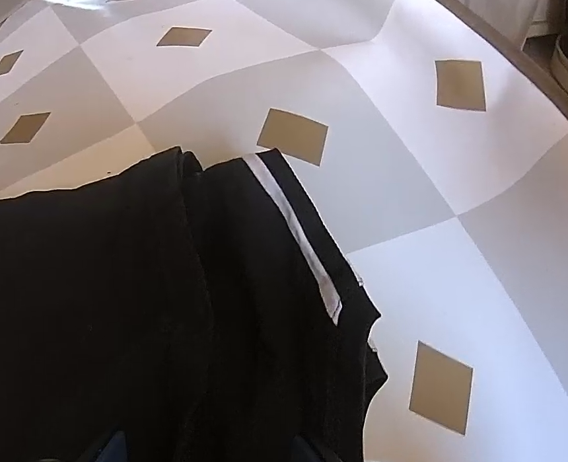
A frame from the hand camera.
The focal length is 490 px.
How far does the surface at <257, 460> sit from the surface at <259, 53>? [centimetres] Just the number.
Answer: 33.6
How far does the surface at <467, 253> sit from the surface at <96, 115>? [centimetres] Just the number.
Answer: 30.6
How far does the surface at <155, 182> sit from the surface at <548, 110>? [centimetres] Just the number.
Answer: 30.0
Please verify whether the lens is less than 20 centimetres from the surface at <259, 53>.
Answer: no
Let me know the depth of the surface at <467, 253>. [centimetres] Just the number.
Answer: 32.1
